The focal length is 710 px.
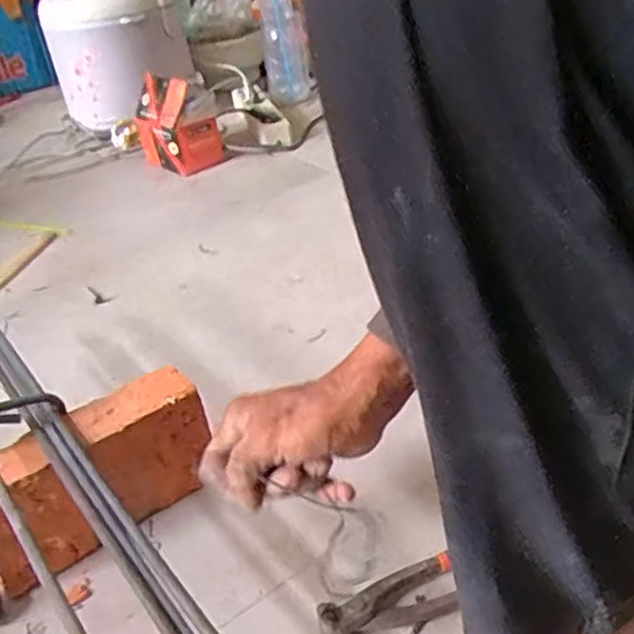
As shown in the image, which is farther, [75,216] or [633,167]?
[75,216]

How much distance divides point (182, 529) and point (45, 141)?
1.044m

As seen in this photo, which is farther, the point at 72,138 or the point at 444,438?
the point at 72,138

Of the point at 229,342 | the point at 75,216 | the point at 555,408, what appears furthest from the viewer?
the point at 75,216

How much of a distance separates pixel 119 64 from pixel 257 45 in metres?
0.385

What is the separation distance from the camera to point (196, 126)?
1.168 meters

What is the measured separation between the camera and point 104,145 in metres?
1.389

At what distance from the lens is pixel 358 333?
787 millimetres

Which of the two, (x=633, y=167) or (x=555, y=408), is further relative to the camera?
(x=555, y=408)

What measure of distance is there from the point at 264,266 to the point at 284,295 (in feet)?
0.268

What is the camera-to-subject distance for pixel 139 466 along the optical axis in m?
0.560

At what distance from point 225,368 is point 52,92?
1.293m

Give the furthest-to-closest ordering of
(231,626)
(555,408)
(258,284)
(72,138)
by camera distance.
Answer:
(72,138), (258,284), (231,626), (555,408)

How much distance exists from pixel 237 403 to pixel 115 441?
12.8 cm

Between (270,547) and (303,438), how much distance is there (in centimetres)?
16.0

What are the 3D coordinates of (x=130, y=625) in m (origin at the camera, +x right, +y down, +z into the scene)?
(-0.136, 0.224, 0.511)

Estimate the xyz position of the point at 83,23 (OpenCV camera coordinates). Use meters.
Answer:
(-0.409, -0.514, 1.316)

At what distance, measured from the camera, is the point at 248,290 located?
893 millimetres

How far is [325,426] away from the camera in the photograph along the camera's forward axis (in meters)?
0.440

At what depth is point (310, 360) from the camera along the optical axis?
0.750 m

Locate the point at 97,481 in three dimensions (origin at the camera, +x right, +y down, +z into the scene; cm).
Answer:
(-14.6, 11.0, 47.5)

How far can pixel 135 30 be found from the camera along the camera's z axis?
1333 millimetres

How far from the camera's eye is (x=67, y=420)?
0.544m
